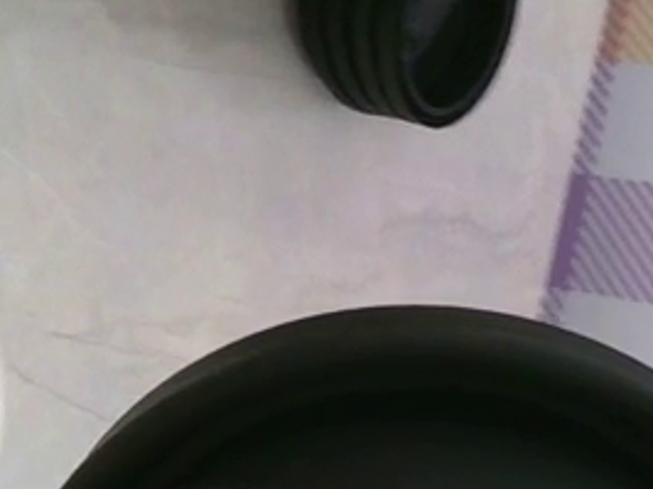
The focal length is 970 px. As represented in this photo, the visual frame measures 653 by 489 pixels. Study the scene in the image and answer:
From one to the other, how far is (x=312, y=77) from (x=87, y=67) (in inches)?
4.57

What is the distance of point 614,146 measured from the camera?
0.71 meters

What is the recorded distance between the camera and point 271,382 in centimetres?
8.8

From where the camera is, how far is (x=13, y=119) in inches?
11.70

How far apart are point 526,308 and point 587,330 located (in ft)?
0.34

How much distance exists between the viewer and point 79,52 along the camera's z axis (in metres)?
0.31

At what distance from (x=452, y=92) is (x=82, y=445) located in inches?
8.12

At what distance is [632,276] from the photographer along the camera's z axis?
0.69 meters

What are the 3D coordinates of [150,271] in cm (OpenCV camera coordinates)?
(-6.2, 1.0, 34.9)

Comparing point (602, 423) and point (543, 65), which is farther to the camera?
point (543, 65)

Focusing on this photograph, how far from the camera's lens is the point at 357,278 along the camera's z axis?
45.6 cm

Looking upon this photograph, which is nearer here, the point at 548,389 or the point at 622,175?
the point at 548,389

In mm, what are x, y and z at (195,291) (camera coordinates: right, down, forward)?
(-49, 18, 369)

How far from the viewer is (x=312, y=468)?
0.08 meters

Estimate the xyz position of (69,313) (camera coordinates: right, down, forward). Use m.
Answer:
(-0.083, 0.023, 0.323)

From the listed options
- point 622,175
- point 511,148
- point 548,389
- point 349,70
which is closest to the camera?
point 548,389

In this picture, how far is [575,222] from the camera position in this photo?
2.360ft

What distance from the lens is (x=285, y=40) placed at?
392 millimetres

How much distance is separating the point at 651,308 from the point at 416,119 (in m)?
0.36

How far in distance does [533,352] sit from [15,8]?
0.810 ft

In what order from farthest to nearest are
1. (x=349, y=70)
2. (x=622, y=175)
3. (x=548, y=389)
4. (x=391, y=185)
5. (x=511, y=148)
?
1. (x=622, y=175)
2. (x=511, y=148)
3. (x=391, y=185)
4. (x=349, y=70)
5. (x=548, y=389)

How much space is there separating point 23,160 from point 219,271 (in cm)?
9.8
